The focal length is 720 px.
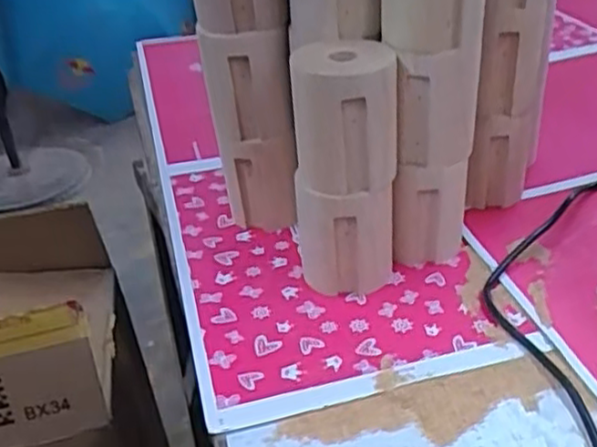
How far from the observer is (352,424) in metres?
0.495

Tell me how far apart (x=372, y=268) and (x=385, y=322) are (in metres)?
0.068

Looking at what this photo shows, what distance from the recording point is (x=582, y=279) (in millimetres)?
605

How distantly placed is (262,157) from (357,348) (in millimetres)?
213

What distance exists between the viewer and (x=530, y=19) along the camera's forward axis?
24.83 inches

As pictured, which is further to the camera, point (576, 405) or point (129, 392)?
point (129, 392)

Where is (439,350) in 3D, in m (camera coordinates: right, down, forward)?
(0.109, 0.098, 0.545)

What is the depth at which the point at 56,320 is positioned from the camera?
63.4 centimetres

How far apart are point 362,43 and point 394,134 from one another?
3.06 inches

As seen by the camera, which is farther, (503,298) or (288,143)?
(288,143)

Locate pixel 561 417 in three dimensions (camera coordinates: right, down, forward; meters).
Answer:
(0.182, 0.134, 0.482)

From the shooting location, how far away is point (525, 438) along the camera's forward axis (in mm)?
470

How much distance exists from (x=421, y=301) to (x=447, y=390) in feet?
0.340

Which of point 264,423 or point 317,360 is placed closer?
point 264,423

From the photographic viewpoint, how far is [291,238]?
694 millimetres

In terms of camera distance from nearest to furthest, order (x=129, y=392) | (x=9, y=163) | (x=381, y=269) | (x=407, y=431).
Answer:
(x=407, y=431), (x=381, y=269), (x=129, y=392), (x=9, y=163)

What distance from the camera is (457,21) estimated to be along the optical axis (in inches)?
21.53

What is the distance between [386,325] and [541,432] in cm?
15.0

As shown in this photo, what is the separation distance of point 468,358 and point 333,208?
6.14 inches

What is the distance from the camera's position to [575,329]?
0.553m

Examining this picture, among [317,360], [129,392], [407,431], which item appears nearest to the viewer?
[407,431]

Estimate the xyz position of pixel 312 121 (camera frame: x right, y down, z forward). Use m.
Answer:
(0.010, -0.077, 0.538)

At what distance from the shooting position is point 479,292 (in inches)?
23.46
